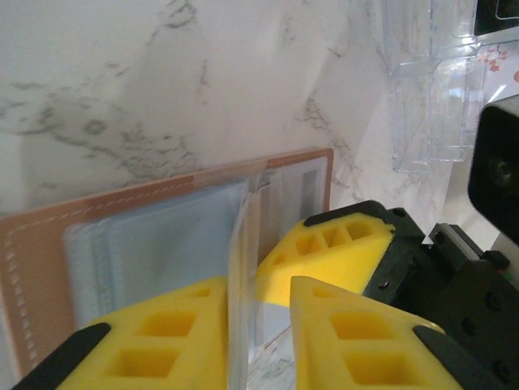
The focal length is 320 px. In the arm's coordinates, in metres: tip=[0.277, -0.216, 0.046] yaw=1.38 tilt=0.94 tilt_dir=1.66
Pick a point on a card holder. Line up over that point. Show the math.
Card holder: at (32, 268)
Going straight down, the gripper lands at: (185, 257)
Offset right in the picture ~ -0.046 m
Offset up in the picture ~ 0.016 m (measured in the arm's xy plane; from this camera angle, the point appears below the landing spot)
Picture right, in the arm's axes = (cos(yaw), sin(yaw)) = (cos(1.38), sin(1.38)) = (0.190, 0.982)
Picture up, in the arm's axes = (-sin(yaw), cos(yaw)) = (-0.982, 0.190)
Move = offset right * picture right + offset up * picture up = -0.046 * (0.190, 0.982) + 0.016 * (-0.982, 0.190) = (-0.024, -0.042) m
New position = tip + move = (0.277, -0.216) + (-0.024, -0.042) = (0.253, -0.258) m
Distance to move = sqrt((-0.024)**2 + (-0.042)**2) = 0.048 m
Lined up already (within 0.02 m)? 0.048 >= 0.02, so no
